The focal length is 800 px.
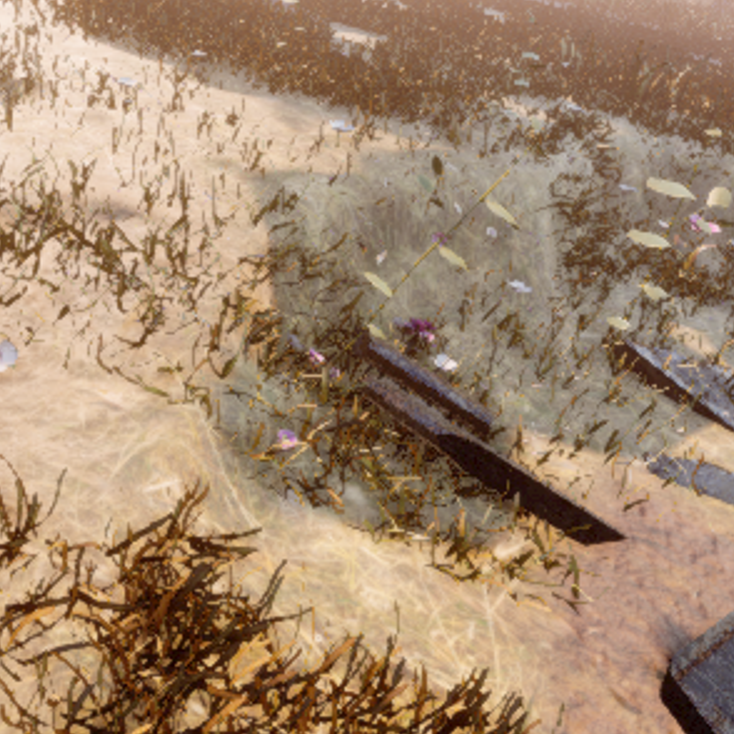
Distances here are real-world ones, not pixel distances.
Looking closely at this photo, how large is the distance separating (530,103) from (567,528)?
9.26m

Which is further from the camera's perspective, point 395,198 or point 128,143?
point 395,198

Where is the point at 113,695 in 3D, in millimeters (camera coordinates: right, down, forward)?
(-1137, 1432, 3626)

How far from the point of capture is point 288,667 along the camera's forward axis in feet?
13.9

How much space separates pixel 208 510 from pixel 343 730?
1378 millimetres

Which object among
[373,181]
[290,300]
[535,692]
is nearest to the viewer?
[535,692]

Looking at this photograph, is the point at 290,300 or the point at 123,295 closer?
the point at 123,295

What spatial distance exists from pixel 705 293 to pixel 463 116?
3632 mm

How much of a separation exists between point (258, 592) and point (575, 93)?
1238 cm

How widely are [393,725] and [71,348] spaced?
9.76 feet

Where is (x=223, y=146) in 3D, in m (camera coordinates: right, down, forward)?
(-1.39, -2.14, 7.39)

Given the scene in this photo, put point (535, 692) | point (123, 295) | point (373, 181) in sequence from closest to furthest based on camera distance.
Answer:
point (535, 692) → point (123, 295) → point (373, 181)

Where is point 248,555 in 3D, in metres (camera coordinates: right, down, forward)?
(-0.71, 1.07, 4.75)

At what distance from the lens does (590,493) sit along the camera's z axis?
20.6 feet

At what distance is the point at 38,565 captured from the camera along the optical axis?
3.90 metres

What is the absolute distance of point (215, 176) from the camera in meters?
7.05

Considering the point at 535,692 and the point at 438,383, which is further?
the point at 438,383

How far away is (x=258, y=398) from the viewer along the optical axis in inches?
207

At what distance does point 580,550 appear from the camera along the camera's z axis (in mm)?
5695

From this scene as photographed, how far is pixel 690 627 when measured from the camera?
540 centimetres

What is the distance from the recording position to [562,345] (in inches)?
308

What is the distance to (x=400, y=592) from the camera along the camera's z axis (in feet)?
16.1

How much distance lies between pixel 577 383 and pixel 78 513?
4.91 m
